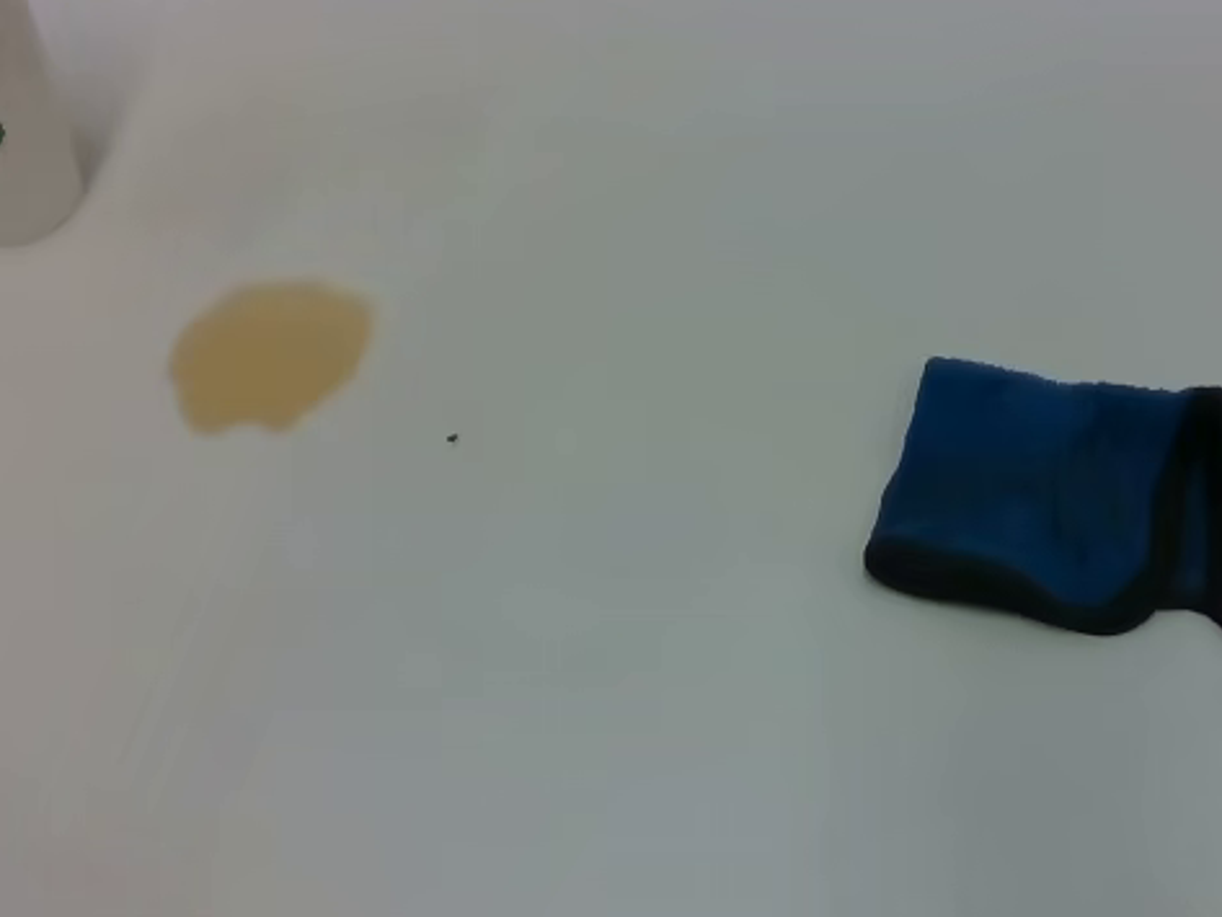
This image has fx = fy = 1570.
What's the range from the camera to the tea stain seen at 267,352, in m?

0.622

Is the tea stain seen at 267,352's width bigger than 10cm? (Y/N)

N

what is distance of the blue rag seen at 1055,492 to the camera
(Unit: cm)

57.6

